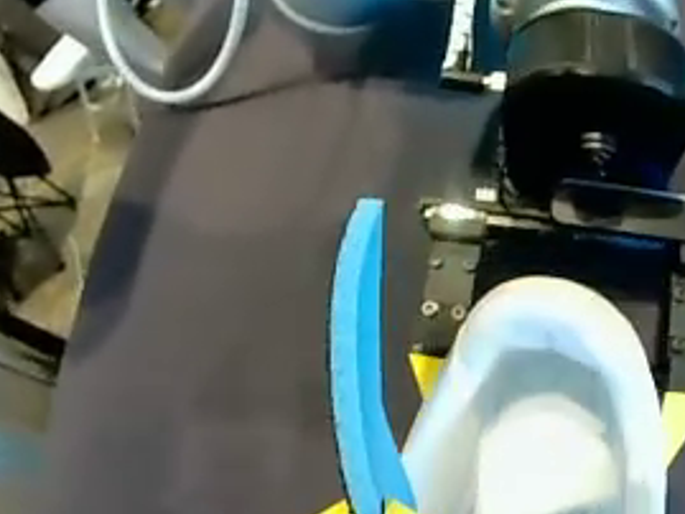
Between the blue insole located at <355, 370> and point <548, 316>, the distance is 53 mm.
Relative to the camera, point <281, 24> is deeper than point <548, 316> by 334 mm.
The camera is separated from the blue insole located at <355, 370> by 112 mm.
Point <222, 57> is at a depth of 386 mm.
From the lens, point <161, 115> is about 477 mm away.
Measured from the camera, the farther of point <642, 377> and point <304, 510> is point <304, 510>.
